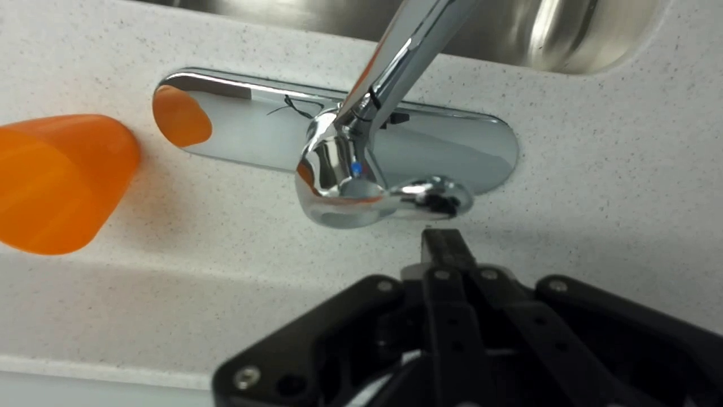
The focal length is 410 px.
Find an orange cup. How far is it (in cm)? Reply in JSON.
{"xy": [62, 181], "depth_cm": 28.8}
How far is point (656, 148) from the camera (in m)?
0.305
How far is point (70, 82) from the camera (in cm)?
28.1
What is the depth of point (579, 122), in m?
0.296
